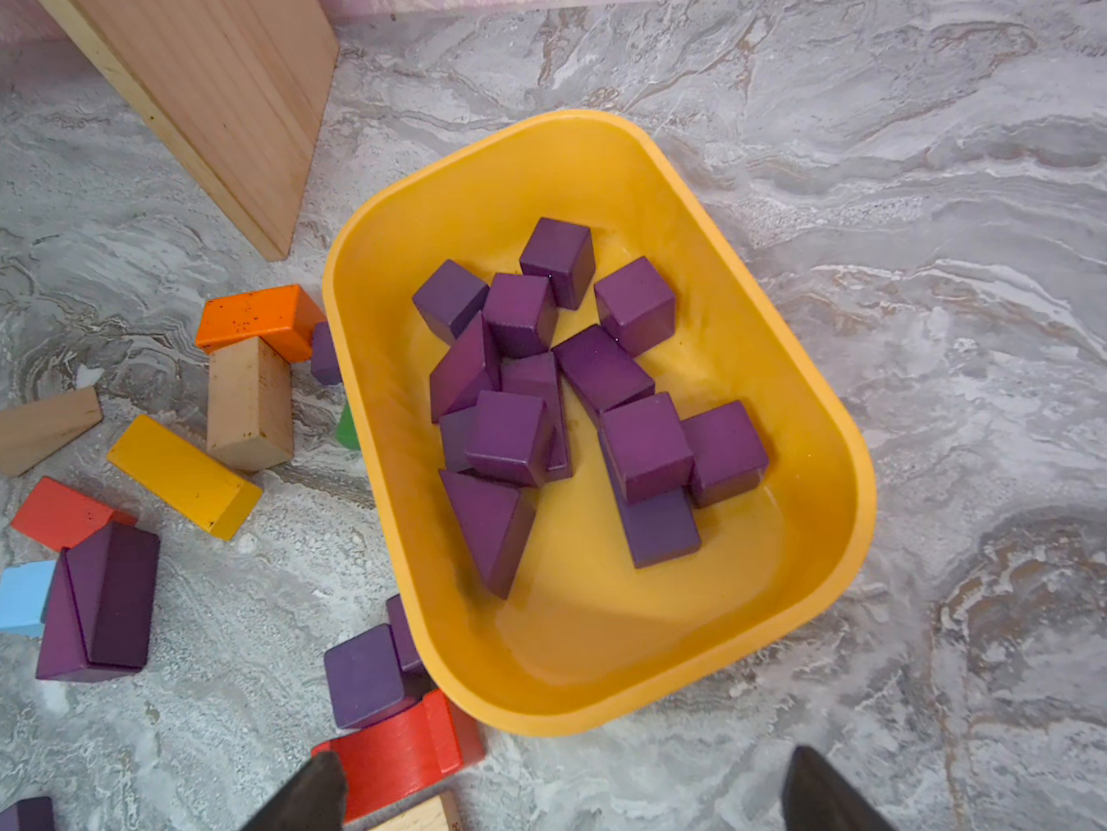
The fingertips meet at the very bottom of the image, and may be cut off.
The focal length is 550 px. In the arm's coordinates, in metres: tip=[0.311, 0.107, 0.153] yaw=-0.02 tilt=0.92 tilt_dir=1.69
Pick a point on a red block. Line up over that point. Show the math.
Red block: pixel (409, 751)
Where the gripper would land: (616, 765)
Error right in the picture: about -0.082 m
Error up in the picture: about 0.003 m
Picture right, in the arm's axes = (cos(yaw), sin(yaw)) = (cos(-0.02), sin(-0.02)) = (1.000, -0.020)
Picture up, in the arm's axes = (-sin(yaw), cos(yaw)) = (0.020, 1.000)
Move = error right * picture right + error up * picture up = -0.082 * (1.000, -0.020) + 0.003 * (0.020, 1.000) = (-0.082, 0.005) m
Target = tip + move = (0.311, 0.107) + (-0.082, 0.005) = (0.229, 0.112) m
Length of the move = sqrt((-0.082)^2 + 0.005^2) = 0.082 m
Lined up before moving (within 0.02 m)? 0.082 >= 0.02, so no
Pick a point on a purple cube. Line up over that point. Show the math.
Purple cube: pixel (452, 296)
Where the gripper would land: (616, 765)
Error right in the picture: about -0.073 m
Error up in the picture: about 0.198 m
Picture right, in the arm's axes = (cos(yaw), sin(yaw)) = (cos(-0.02), sin(-0.02)) = (1.000, -0.020)
Picture up, in the arm's axes = (-sin(yaw), cos(yaw)) = (0.020, 1.000)
Move = error right * picture right + error up * picture up = -0.073 * (1.000, -0.020) + 0.198 * (0.020, 1.000) = (-0.069, 0.199) m
Target = tip + move = (0.311, 0.107) + (-0.069, 0.199) = (0.242, 0.306) m
Length of the move = sqrt((-0.069)^2 + 0.199^2) = 0.211 m
Lined up before moving (within 0.02 m)? 0.211 >= 0.02, so no
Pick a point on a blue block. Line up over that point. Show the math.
Blue block: pixel (25, 580)
Where the gripper would land: (616, 765)
Error right in the picture: about -0.280 m
Error up in the picture: about 0.070 m
Picture right, in the arm's axes = (cos(yaw), sin(yaw)) = (cos(-0.02), sin(-0.02)) = (1.000, -0.020)
Picture up, in the arm's axes = (-sin(yaw), cos(yaw)) = (0.020, 1.000)
Move = error right * picture right + error up * picture up = -0.280 * (1.000, -0.020) + 0.070 * (0.020, 1.000) = (-0.279, 0.076) m
Target = tip + move = (0.311, 0.107) + (-0.279, 0.076) = (0.032, 0.183) m
Length of the move = sqrt((-0.279)^2 + 0.076^2) = 0.289 m
Lined up before moving (within 0.02 m)? 0.289 >= 0.02, so no
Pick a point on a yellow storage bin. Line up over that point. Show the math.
Yellow storage bin: pixel (600, 635)
Where the gripper would land: (616, 765)
Error right in the picture: about -0.005 m
Error up in the picture: about 0.047 m
Picture right, in the arm's axes = (cos(yaw), sin(yaw)) = (cos(-0.02), sin(-0.02)) = (1.000, -0.020)
Picture up, in the arm's axes = (-sin(yaw), cos(yaw)) = (0.020, 1.000)
Move = error right * picture right + error up * picture up = -0.005 * (1.000, -0.020) + 0.047 * (0.020, 1.000) = (-0.004, 0.047) m
Target = tip + move = (0.311, 0.107) + (-0.004, 0.047) = (0.307, 0.154) m
Length of the move = sqrt((-0.004)^2 + 0.047^2) = 0.047 m
Lined up before moving (within 0.02 m)? 0.047 >= 0.02, so no
